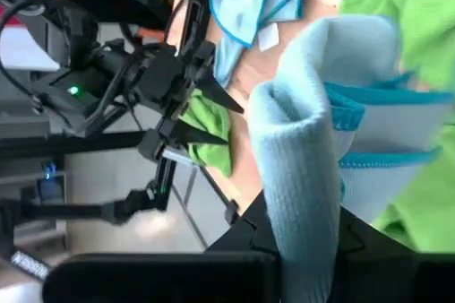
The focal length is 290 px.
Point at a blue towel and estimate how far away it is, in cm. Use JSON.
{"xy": [250, 4], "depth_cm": 46.1}
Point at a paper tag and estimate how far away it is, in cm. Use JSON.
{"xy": [268, 35], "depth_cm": 48.5}
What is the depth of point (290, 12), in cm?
43.1
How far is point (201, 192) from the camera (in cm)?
247.3
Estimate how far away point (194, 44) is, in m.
0.64
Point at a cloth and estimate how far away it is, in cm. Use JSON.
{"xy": [338, 101], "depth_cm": 10.0}
